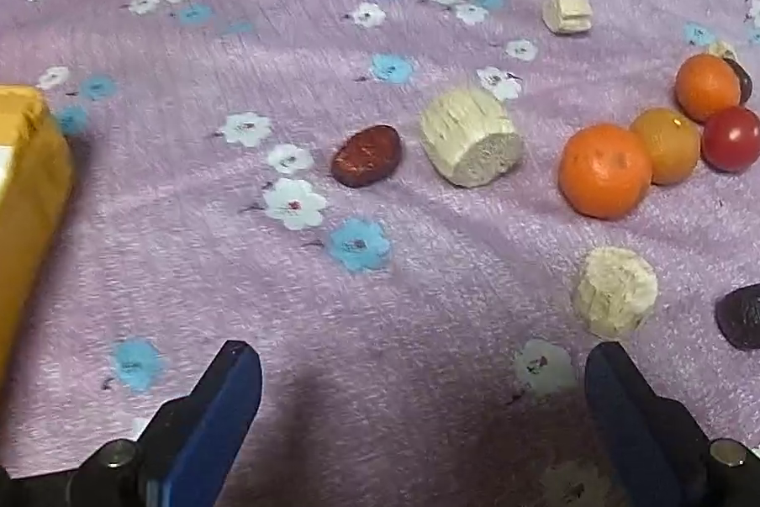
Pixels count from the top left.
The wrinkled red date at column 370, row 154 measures 0.7 inches across.
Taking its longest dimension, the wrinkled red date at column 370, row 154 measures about 1.1 inches.
